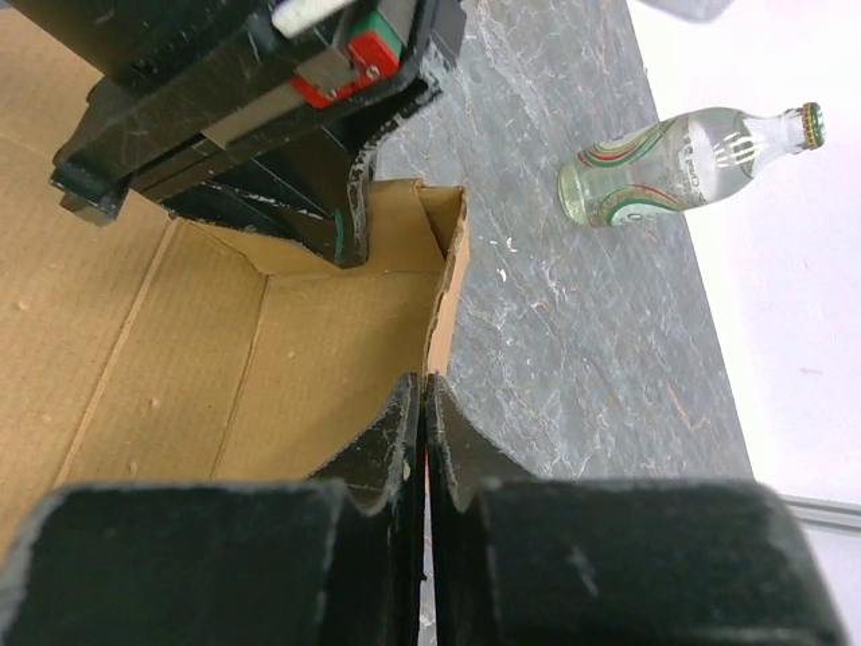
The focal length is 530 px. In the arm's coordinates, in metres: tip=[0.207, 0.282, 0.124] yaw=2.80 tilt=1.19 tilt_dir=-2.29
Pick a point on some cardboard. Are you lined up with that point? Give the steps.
Cardboard: pixel (178, 350)
Where the gripper would land if it went straight down: (300, 394)
Gap right in the image ≈ -0.037 m
Gap up in the image ≈ 0.017 m
Image right, in the arm's axes = (cos(yaw), sin(yaw)) = (cos(2.80), sin(2.80)) = (-0.942, 0.335)
Image up, in the arm's axes = (-sin(yaw), cos(yaw)) = (-0.335, -0.942)
Move = gap right * image right + gap up * image up = -0.037 * (-0.942, 0.335) + 0.017 * (-0.335, -0.942) = (0.029, -0.028) m
Target = tip + move = (0.207, 0.282) + (0.029, -0.028) = (0.236, 0.254) m
Length of the move = sqrt(0.029^2 + (-0.028)^2) = 0.040 m
Lined up (within 0.02 m)? 0.040 >= 0.02, so no
